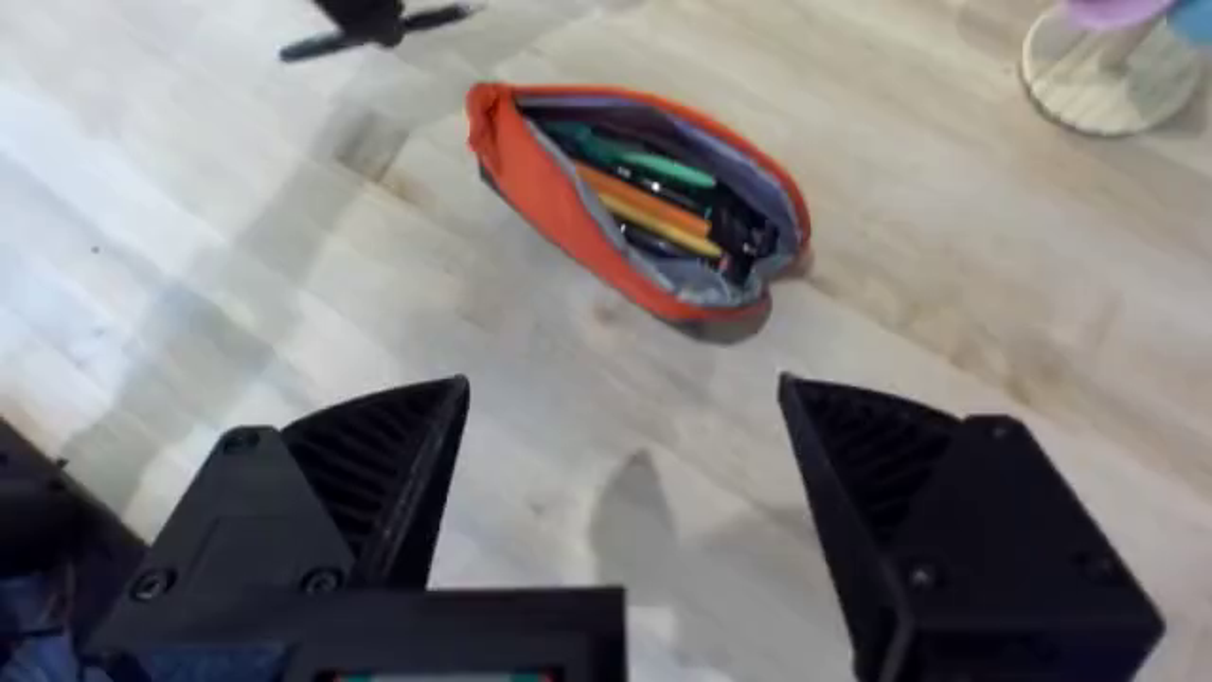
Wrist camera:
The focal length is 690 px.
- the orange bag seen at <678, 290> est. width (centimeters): 11
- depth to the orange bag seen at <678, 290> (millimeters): 391
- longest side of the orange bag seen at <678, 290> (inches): 8
